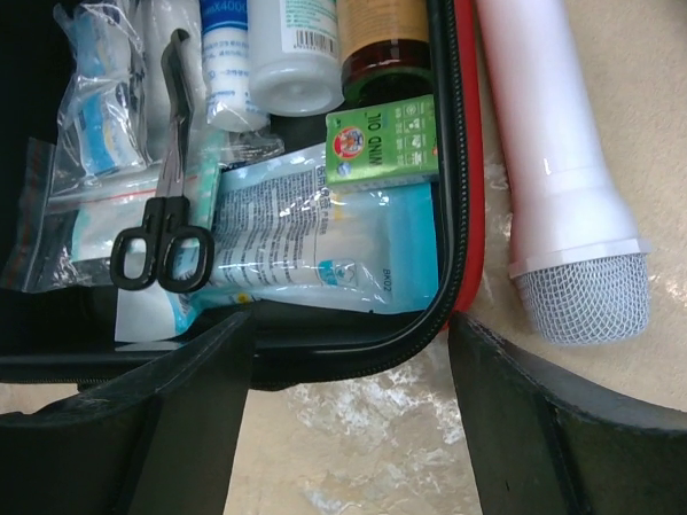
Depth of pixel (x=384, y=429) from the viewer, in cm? About 22.0 cm from the camera.
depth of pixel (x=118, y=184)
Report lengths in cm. 24.1 cm from the camera.
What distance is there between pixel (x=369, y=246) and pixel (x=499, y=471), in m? Around 0.120 m, point to point.
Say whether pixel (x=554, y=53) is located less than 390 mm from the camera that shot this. Yes.
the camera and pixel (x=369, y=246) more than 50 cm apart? No.
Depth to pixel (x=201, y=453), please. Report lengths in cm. Approximately 9.8 cm.
